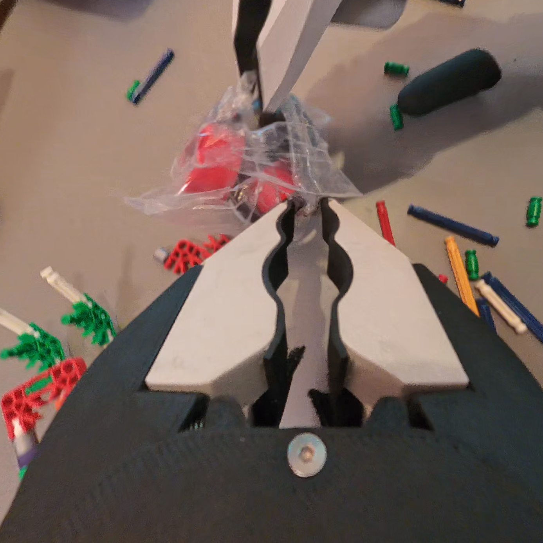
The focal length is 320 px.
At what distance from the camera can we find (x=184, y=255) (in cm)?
22.5

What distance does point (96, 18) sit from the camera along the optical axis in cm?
28.8

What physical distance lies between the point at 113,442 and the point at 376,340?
53 mm

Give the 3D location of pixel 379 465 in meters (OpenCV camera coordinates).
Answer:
(0.017, 0.029, 0.050)

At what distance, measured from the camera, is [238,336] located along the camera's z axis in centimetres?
7.6

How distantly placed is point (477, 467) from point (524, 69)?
256 millimetres

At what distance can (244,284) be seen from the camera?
0.090m

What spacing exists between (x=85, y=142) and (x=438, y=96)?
27.1cm

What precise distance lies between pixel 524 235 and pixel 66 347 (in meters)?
0.307

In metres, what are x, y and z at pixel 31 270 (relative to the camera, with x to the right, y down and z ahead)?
(-0.175, -0.004, 0.261)

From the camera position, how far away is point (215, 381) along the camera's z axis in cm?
6.8

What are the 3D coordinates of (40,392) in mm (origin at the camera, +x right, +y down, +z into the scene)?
(-120, 62, 195)

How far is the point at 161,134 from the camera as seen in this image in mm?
250

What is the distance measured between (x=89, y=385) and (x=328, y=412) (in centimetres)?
15.0

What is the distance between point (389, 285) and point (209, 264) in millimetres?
53

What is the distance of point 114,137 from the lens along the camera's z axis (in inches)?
10.29

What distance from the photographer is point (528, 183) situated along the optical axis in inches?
6.80

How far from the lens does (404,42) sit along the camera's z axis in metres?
0.206
